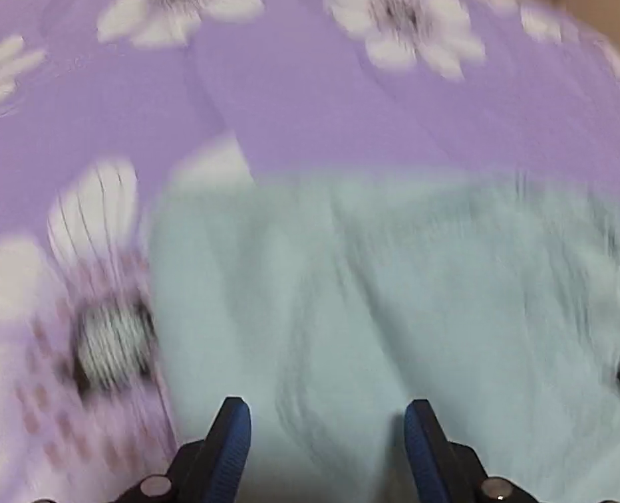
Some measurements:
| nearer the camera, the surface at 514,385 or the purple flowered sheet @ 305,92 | the surface at 514,385 |
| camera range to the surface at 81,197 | 19.9 centimeters |
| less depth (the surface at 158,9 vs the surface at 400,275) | the surface at 400,275 |
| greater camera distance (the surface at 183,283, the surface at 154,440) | the surface at 183,283 |
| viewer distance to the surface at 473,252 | 16.3 centimeters |
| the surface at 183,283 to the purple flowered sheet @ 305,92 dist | 20.9 centimeters |
